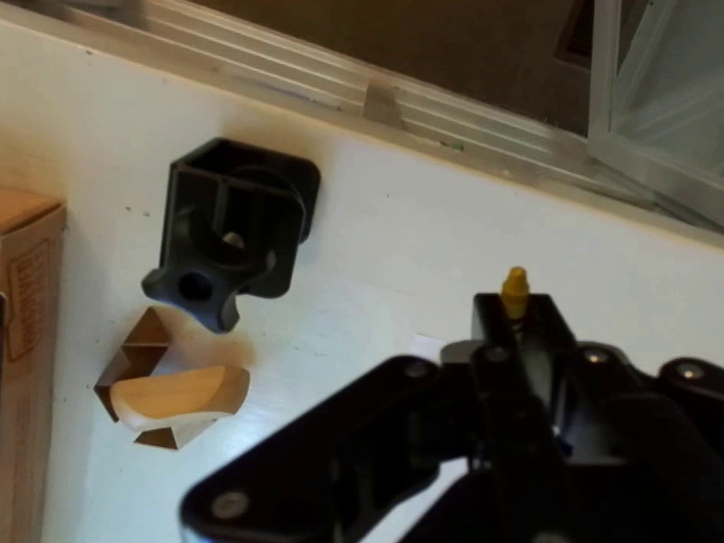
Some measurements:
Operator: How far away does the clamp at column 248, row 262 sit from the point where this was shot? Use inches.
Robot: Around 8.1 inches
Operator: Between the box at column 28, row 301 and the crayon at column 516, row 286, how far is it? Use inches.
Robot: Around 9.6 inches
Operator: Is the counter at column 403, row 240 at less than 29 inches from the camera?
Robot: Yes
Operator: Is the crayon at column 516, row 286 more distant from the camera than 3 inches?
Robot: Yes
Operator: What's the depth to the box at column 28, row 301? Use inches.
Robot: Around 11.4 inches
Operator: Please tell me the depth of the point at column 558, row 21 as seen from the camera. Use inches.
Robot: Around 48.3 inches
